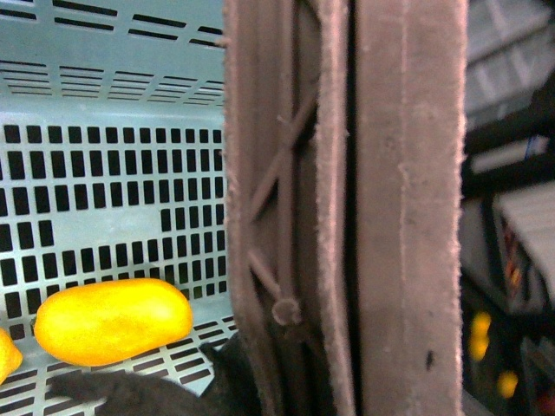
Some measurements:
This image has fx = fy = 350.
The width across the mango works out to six centimetres.
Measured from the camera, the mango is twenty-six centimetres away.
